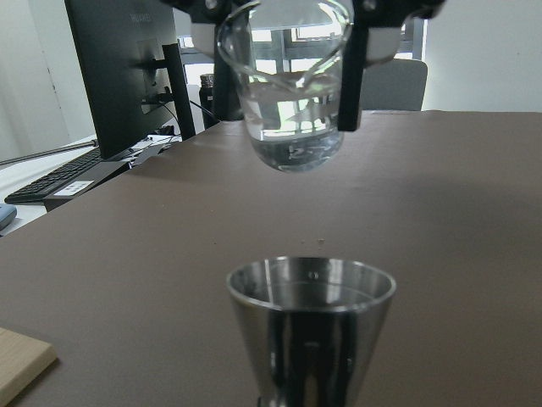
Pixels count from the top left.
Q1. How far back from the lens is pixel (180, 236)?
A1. Roughly 0.568 metres from the viewpoint.

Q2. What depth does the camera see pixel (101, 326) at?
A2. 0.408 metres from the camera.

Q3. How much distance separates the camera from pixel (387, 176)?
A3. Maybe 0.699 metres.

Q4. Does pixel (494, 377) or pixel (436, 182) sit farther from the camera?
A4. Pixel (436, 182).

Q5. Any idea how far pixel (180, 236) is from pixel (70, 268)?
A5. Approximately 0.147 metres.

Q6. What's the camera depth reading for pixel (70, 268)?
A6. 0.514 metres, roughly.

